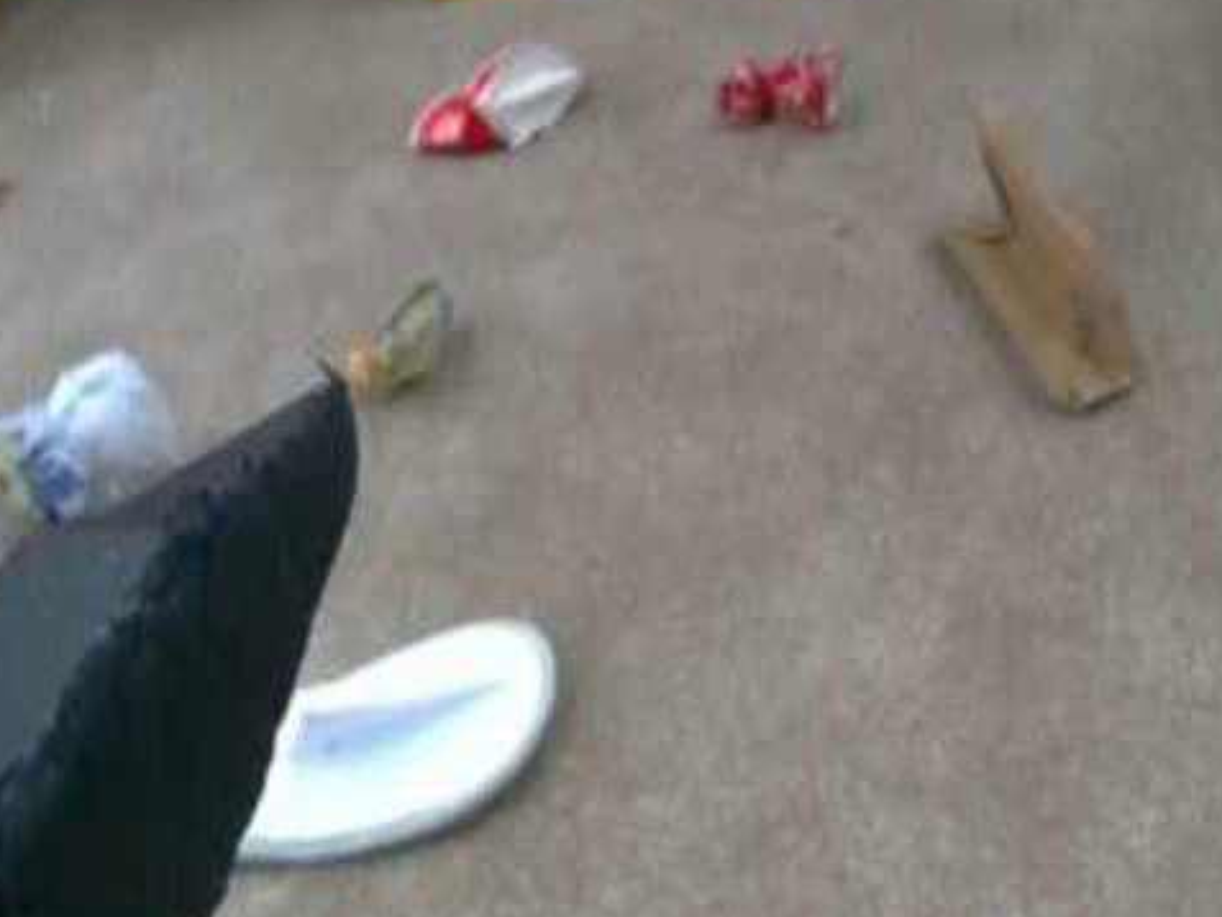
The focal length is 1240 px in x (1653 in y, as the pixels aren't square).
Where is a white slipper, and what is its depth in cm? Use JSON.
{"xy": [398, 749], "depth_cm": 65.7}
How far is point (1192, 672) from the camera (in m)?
0.642
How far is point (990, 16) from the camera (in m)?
1.194
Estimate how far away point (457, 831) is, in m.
0.644
